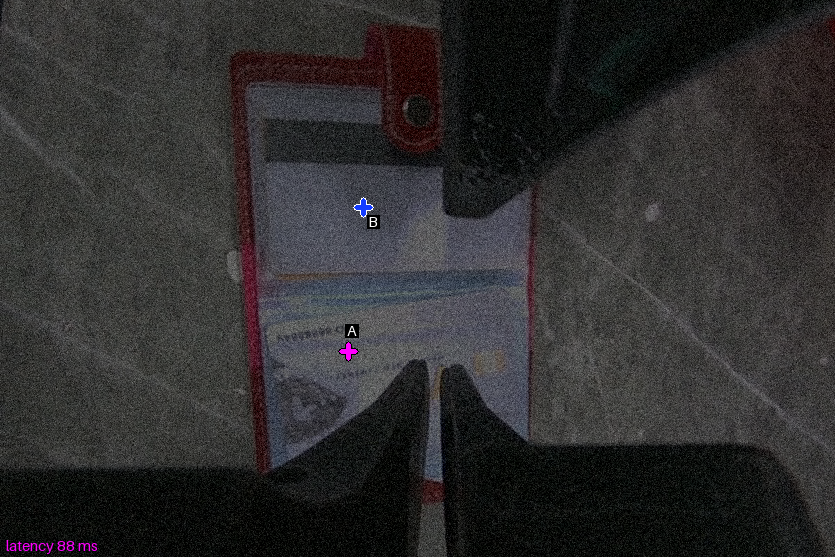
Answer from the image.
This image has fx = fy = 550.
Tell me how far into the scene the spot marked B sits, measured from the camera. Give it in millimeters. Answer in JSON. {"result_mm": 179}
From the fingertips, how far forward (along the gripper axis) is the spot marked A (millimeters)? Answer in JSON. {"result_mm": 24}
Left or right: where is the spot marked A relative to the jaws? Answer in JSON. {"result": "left"}
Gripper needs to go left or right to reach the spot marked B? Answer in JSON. {"result": "left"}
